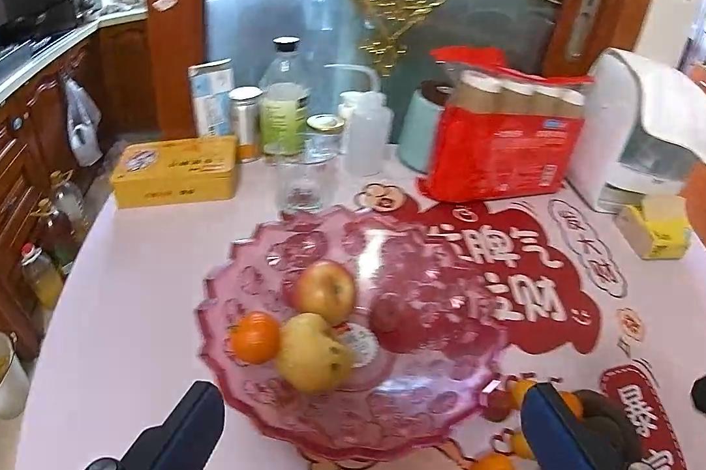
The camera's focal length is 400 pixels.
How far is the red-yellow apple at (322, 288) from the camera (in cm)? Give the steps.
Real size ≈ 5.8 cm
Edge pixels: (299, 277), (354, 304)
Size in pixels = √((354 - 299)² + (304 - 277)²) = 61 px
Distance = focal length × real size / size in pixels = 400 × 5.8 / 61 = 38.0 cm
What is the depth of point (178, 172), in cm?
48.7
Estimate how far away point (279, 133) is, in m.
0.545
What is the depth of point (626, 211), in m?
0.604
